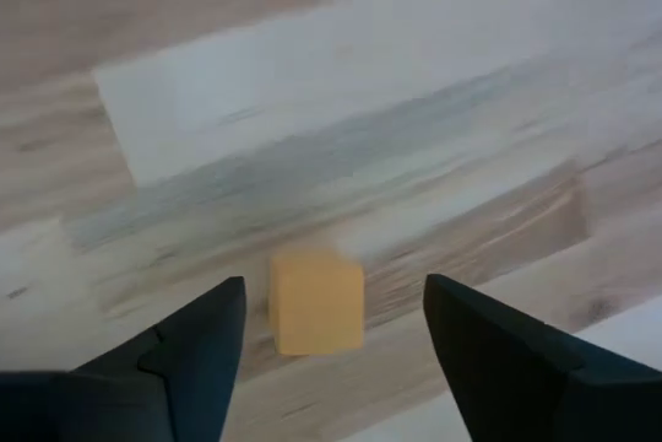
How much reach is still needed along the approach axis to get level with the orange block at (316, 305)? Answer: about 2.4 cm
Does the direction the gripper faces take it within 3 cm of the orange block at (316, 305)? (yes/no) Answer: yes
